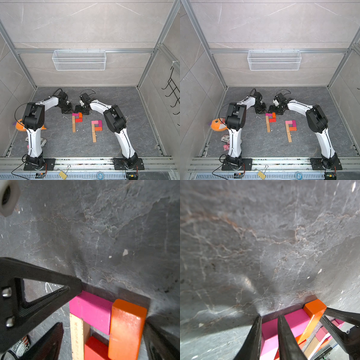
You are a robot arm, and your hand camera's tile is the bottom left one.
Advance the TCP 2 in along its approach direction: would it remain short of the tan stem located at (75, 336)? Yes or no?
no
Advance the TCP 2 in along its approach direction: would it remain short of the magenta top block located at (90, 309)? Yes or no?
no
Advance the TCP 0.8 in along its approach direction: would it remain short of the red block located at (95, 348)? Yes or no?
no
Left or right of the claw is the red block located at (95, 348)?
left
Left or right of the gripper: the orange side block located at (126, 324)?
right
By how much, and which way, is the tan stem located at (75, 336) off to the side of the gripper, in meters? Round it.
left 0.04
